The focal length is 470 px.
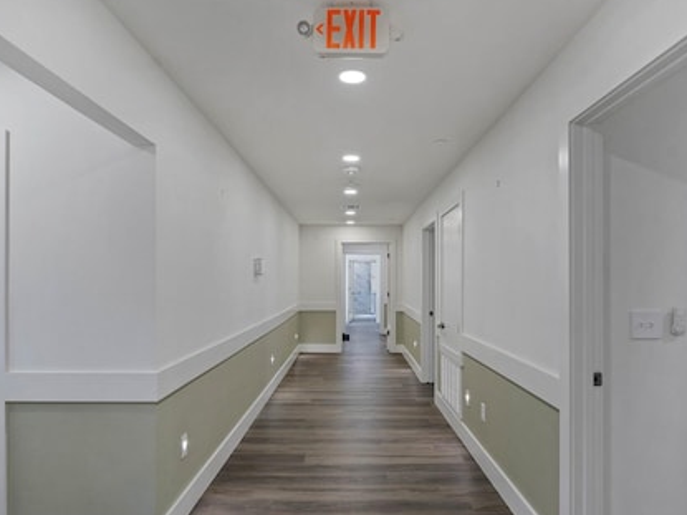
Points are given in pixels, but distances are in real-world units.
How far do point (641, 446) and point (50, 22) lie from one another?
287cm

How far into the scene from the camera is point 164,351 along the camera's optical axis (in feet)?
7.86

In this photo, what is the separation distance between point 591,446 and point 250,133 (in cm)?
278

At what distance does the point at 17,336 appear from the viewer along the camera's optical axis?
2.26 m

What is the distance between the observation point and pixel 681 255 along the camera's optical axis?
2.16 meters

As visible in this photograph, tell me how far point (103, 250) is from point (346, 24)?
60.2 inches

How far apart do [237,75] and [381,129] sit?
116 centimetres

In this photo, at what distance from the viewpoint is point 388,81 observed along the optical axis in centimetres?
247

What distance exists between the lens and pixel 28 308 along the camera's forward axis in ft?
7.44

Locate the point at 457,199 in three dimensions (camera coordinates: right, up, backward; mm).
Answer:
(1028, 518, -4230)

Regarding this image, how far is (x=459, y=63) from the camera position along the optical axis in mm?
2272

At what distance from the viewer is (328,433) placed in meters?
4.21

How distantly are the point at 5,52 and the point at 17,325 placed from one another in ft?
4.56

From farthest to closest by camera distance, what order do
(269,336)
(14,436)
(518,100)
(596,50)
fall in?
(269,336) → (518,100) → (14,436) → (596,50)

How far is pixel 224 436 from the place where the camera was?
11.4ft

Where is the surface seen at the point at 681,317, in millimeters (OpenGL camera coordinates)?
(1559, -276, -2140)

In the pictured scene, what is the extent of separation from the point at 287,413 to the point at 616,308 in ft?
11.6

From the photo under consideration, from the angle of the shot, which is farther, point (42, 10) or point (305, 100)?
point (305, 100)

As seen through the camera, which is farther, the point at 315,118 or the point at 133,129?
the point at 315,118

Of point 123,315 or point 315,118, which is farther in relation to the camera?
point 315,118

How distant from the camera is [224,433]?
3.47 m

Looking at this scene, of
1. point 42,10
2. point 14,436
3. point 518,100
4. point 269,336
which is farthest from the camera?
point 269,336

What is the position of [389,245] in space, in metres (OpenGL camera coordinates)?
(0.89, 0.22, -9.03)
